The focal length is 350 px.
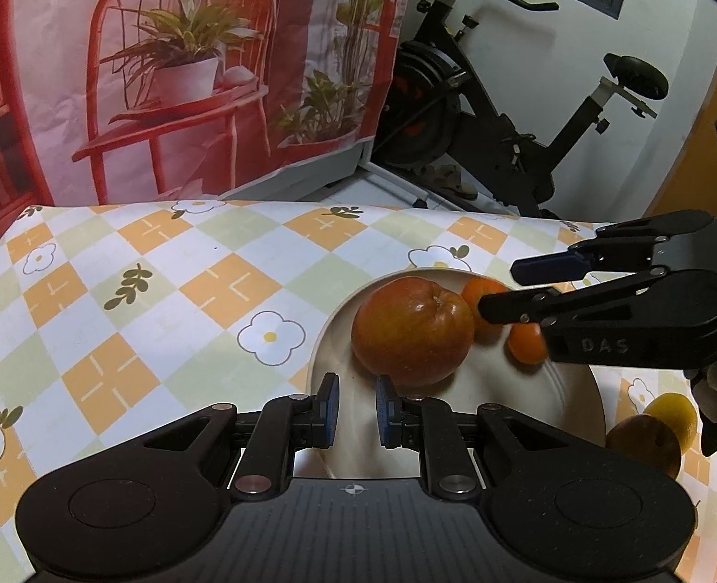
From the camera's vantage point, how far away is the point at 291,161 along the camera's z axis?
934mm

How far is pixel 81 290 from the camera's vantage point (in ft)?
0.699

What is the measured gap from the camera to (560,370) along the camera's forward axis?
224 mm

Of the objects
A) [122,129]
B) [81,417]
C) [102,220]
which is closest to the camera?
[81,417]

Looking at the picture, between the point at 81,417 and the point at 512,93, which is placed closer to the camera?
the point at 81,417

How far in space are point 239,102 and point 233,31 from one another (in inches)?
6.86

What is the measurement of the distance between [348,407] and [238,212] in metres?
0.214

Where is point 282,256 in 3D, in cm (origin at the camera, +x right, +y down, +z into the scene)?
(-6.1, -2.8, 27.5)

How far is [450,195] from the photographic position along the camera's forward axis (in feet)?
4.288

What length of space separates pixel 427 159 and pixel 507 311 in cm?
118.6

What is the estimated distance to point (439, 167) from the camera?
4.199ft

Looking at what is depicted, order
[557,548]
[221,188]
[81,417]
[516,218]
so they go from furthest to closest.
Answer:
[221,188] → [516,218] → [81,417] → [557,548]

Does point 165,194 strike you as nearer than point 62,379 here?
No

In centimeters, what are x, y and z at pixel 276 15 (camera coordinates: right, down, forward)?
(-17.8, -60.9, 56.8)

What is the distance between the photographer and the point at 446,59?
94.8 centimetres

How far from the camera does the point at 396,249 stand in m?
0.305

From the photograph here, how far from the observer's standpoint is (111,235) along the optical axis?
25.9 cm

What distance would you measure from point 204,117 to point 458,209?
3.202 feet

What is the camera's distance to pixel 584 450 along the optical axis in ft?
0.199

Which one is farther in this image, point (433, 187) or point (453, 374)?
point (433, 187)

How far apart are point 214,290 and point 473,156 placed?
3.726 feet

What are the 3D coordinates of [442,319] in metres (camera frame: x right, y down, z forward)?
(0.044, 0.015, 0.179)

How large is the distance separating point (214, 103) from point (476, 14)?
111.2 centimetres
